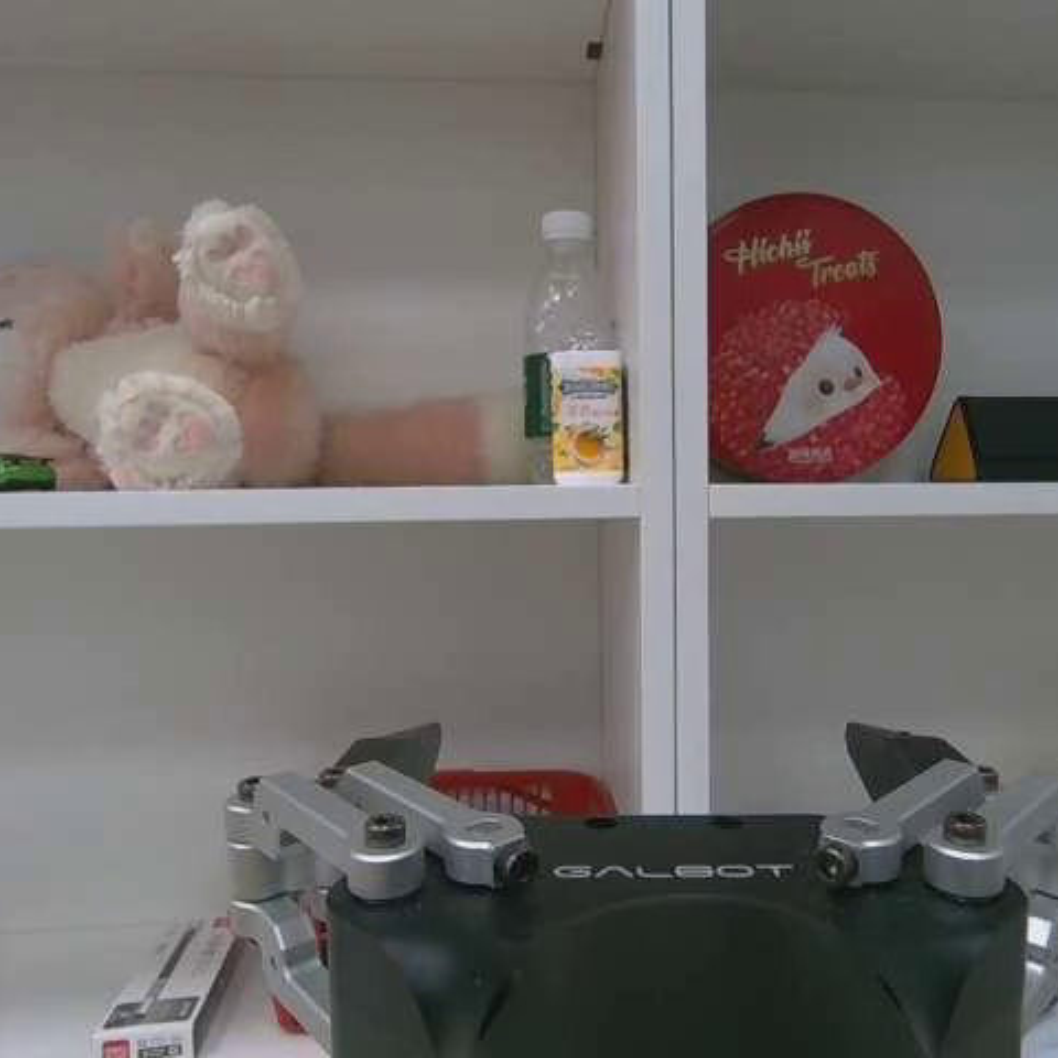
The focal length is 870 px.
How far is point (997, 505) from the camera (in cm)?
49.4
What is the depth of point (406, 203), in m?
0.679
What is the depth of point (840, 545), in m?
0.734
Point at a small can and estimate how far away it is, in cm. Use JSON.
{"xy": [589, 424], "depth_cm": 51.0}
